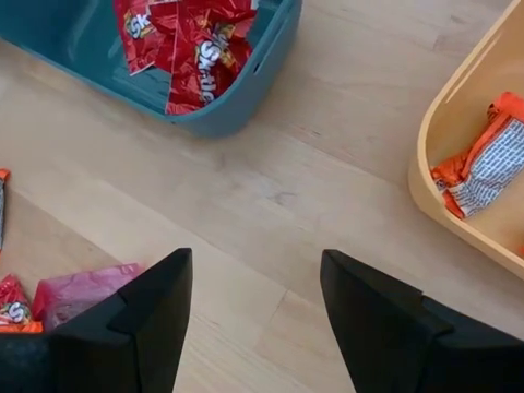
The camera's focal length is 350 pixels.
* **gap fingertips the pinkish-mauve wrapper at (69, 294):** 212 millimeters
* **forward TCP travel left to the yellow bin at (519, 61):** 136 millimeters
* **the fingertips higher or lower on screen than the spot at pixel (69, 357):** higher
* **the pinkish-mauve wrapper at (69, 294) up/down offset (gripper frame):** down by 106 millimeters
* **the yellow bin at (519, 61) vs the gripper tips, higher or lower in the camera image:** higher
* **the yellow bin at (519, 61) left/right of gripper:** right
